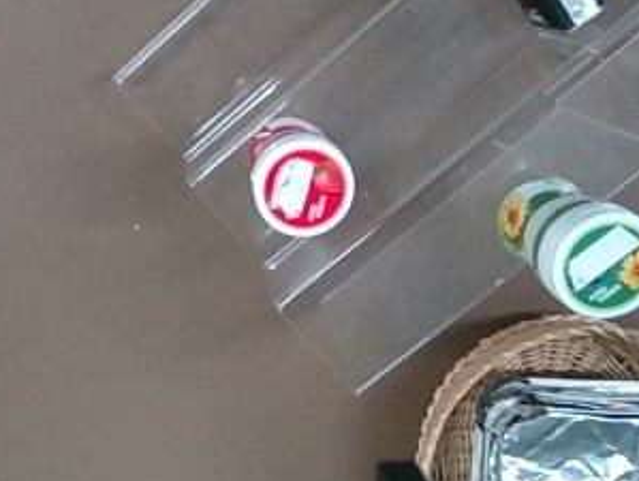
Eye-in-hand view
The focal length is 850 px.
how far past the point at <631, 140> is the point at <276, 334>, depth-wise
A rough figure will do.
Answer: 12 cm behind.
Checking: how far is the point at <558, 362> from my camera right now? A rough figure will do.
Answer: It's roughly 68 cm from the lens.
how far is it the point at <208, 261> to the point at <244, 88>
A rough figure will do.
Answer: Roughly 13 cm in a straight line.
